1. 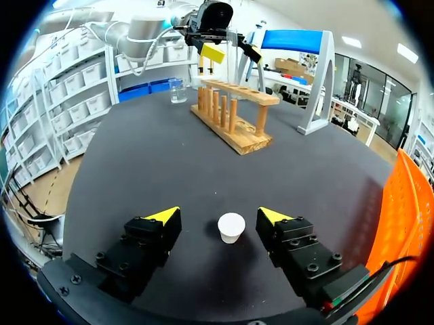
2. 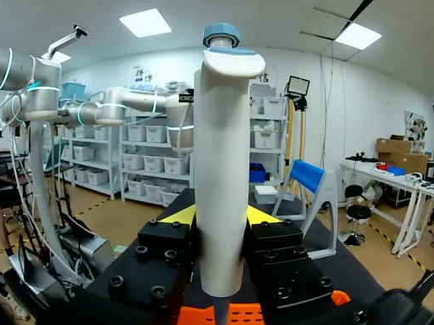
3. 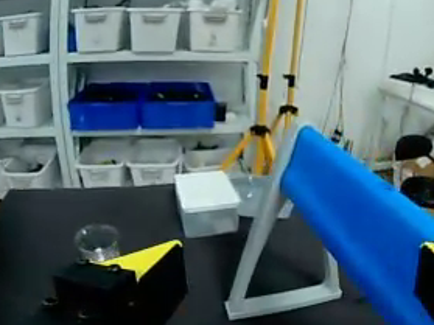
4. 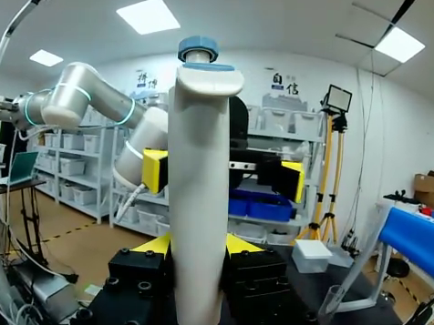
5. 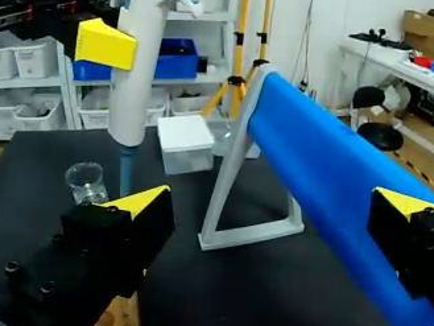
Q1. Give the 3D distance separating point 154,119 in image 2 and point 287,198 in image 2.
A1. Best guess: 2500 mm.

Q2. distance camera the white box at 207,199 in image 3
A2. Depth: 579 mm.

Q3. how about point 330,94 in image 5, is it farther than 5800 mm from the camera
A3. No.

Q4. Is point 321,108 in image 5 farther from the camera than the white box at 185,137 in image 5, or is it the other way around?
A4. The more distant is the white box at 185,137 in image 5.

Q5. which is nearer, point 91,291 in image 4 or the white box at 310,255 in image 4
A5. The closer one is the white box at 310,255 in image 4.

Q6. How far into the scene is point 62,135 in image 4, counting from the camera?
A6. 2467 mm, roughly.

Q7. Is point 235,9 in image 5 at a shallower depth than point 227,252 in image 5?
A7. No.

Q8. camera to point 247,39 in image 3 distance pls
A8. Estimated at 2121 mm.

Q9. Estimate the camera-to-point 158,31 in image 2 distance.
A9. It's roughly 1981 mm from the lens.

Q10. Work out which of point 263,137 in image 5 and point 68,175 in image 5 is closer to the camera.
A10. Point 263,137 in image 5, I think.

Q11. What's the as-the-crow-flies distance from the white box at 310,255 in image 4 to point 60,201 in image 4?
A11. My estimate is 3707 mm.

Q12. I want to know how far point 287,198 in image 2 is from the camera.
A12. Looks like 910 mm.

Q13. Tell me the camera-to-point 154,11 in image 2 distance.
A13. I'd say 1478 mm.

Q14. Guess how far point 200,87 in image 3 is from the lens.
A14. Its depth is about 2223 mm.

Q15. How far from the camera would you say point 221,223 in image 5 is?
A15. It's 459 mm away.

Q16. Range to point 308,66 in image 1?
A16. The depth is 3272 mm.

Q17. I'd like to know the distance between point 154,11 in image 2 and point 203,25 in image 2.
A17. Estimated: 750 mm.

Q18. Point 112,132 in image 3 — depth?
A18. About 1790 mm.

